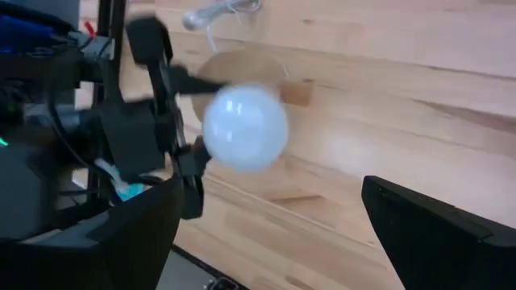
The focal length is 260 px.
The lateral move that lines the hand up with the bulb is 2 centimetres left.
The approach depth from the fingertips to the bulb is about 6 centimetres.
